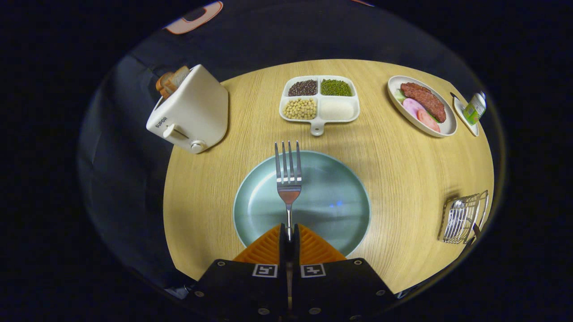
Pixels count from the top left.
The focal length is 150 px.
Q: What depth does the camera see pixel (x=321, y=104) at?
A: 10.5 inches
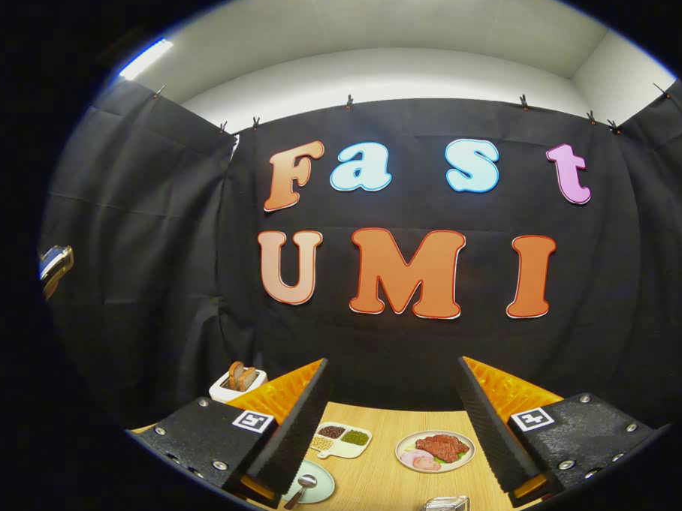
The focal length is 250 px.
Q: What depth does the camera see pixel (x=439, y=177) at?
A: 27.2 inches
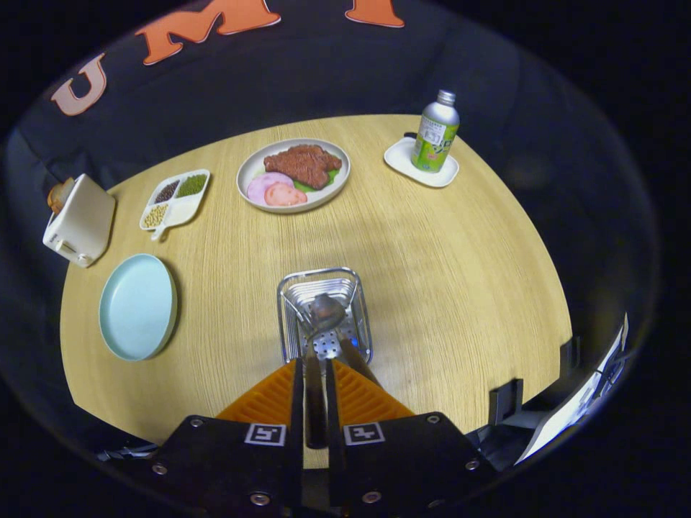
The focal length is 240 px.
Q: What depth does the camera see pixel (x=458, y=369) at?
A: 10.0 inches
